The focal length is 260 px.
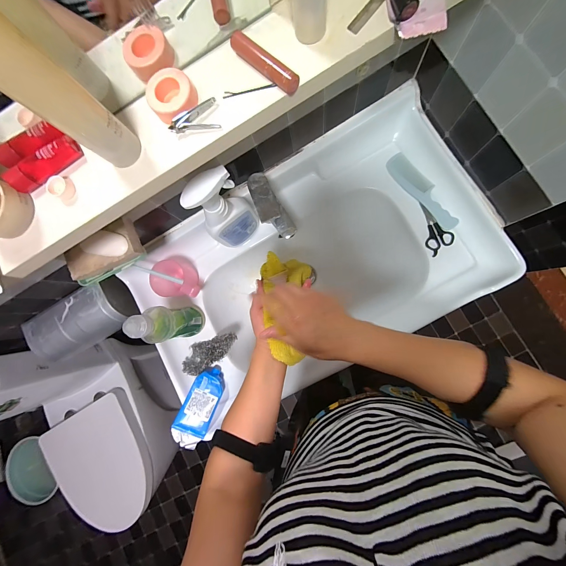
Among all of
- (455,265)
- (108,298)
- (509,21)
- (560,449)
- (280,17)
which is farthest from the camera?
(108,298)

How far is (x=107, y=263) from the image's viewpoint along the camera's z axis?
1.509ft

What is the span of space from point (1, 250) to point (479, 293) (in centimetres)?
80.6

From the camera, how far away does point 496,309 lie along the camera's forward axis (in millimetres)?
1257

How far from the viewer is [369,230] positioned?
0.69m

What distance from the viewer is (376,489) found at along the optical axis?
0.782 ft

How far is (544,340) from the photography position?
118.6cm

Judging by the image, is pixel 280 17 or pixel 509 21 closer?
pixel 280 17

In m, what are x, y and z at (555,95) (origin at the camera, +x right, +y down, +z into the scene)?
(0.365, -0.251, 0.347)

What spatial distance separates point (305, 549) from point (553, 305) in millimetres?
1656

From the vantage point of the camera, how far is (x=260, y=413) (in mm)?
389

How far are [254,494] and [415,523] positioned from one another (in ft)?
0.71

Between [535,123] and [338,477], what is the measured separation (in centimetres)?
55.9

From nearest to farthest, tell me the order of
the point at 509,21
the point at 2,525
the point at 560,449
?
the point at 560,449 → the point at 509,21 → the point at 2,525

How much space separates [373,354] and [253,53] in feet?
1.18

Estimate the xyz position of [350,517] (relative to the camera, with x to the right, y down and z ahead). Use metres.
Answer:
(0.058, 0.203, 0.224)

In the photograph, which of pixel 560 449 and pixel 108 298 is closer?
pixel 560 449

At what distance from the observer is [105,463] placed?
1.01 metres

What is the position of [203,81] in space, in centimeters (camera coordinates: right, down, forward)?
(-9.0, -22.8, 29.3)

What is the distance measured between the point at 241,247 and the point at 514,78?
0.60 metres

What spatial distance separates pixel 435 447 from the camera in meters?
0.25

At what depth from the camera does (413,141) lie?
0.61 metres
